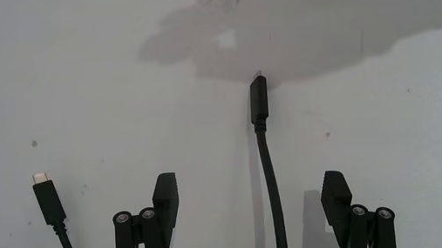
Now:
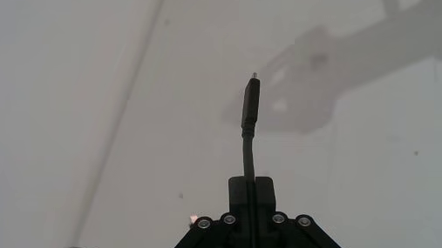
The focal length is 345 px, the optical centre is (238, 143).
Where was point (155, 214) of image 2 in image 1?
[21, 169]
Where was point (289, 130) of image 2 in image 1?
[199, 88]
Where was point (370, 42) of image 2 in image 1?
[302, 0]
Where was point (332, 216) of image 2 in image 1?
[237, 194]
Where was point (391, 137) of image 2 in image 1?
[311, 115]
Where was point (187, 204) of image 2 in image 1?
[64, 160]
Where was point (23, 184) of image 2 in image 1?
out of view
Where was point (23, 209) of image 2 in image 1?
out of view
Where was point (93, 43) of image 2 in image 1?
out of view
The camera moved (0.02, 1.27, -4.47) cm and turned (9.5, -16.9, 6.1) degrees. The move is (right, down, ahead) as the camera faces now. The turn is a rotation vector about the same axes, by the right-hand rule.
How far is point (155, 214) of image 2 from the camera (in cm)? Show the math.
Match in image 1: (21, 169)
Lens distortion: small
With the camera's turn undone = (21, 169) rotated by (-9.5, 16.9, -6.1) degrees = (146, 237)
Shift in y = 237 - 214 = 23 px
Pixels from centre = 237 - 143 = 94 px
Depth = (focal length * move down - pixels from centre * move ahead) / shift = (345 * 1.27 - 94 * (-4.47)) / 23 = (438.15 - (-420.18)) / 23 = 858.33 / 23 = 37.3 cm
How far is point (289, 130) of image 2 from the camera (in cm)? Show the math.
Match in image 1: (199, 88)
Lens distortion: small
With the camera's turn undone = (199, 88) rotated by (-9.5, 16.9, -6.1) degrees = (299, 145)
Shift in y = 145 - 130 = 15 px
Pixels from centre = 145 - 143 = 2 px
Depth = (focal length * move down - pixels from centre * move ahead) / shift = (345 * 1.27 - 2 * (-4.47)) / 15 = (438.15 - (-8.94)) / 15 = 447.09 / 15 = 29.8 cm
